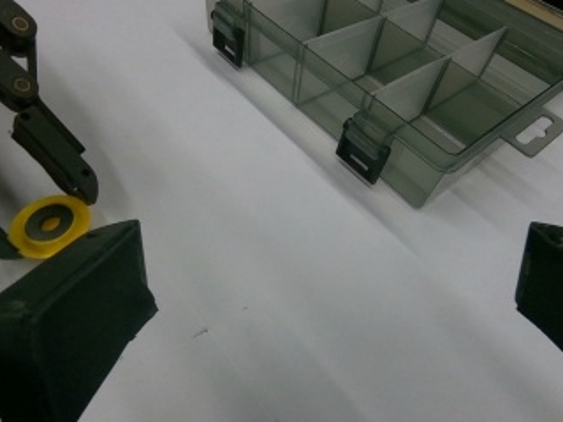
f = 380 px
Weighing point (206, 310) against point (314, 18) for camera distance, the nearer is point (206, 310).
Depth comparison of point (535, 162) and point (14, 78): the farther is point (535, 162).
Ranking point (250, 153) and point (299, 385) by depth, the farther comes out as point (250, 153).
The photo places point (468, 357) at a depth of 150mm.
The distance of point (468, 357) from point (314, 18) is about 224mm.
